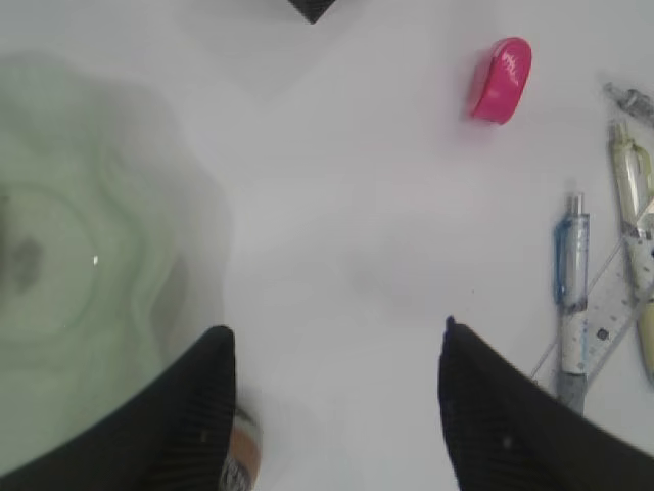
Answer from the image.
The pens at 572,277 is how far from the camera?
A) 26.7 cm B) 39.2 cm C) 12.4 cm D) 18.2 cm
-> A
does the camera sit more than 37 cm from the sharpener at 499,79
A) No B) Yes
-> A
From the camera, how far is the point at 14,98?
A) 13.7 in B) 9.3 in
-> B
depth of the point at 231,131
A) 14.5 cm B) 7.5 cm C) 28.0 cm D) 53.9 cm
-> C
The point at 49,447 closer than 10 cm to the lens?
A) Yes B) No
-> B
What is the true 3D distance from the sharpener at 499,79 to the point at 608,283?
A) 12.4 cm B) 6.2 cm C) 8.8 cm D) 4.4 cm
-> A
